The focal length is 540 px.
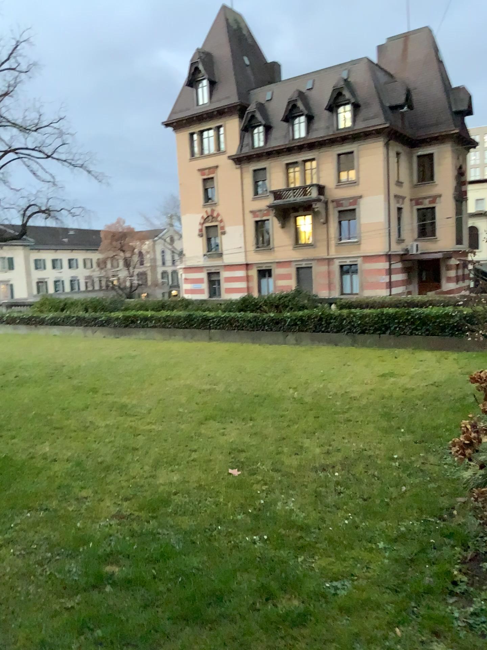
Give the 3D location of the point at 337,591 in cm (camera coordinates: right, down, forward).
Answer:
(44, 127, 250)

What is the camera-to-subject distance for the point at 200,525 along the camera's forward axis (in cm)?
329

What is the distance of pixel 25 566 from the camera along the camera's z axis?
2.95 metres

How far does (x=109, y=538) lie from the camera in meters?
3.20

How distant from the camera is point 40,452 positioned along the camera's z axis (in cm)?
487

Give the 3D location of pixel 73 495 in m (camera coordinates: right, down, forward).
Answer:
(-1.22, 1.27, 3.89)

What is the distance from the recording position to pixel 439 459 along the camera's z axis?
404cm

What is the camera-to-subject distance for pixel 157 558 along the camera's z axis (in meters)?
2.93

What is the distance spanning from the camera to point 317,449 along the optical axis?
4488 mm

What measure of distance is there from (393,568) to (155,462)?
91.2 inches

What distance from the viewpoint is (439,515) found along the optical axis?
3.17 meters

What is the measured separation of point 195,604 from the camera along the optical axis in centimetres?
250

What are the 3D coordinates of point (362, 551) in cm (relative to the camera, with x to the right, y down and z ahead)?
(63, 122, 283)

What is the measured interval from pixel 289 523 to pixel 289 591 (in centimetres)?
71
